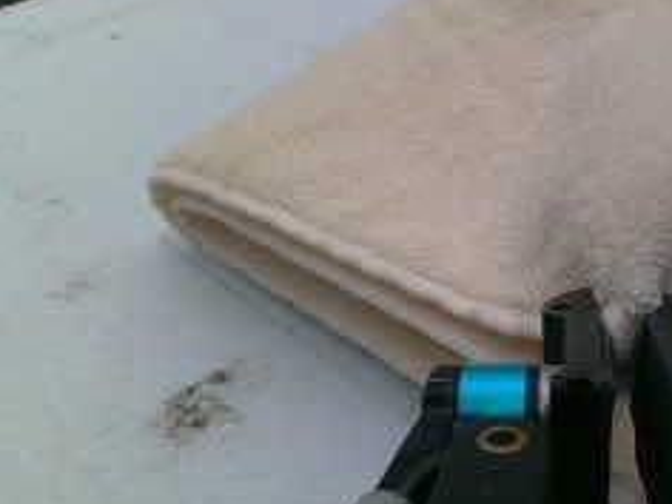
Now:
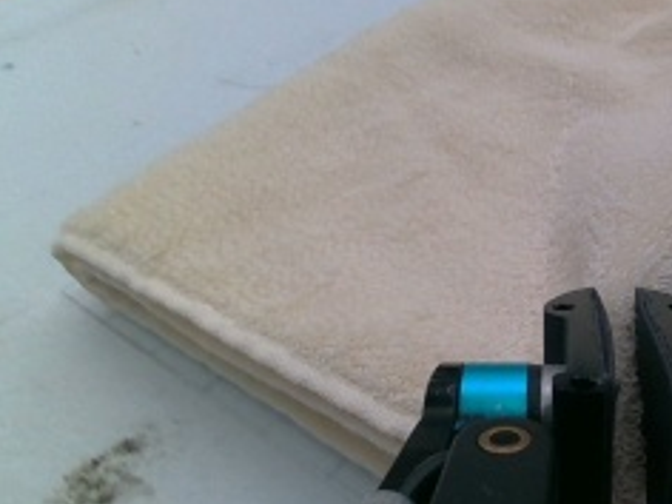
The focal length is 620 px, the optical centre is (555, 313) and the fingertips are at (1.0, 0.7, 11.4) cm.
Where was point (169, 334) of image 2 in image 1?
[255, 269]
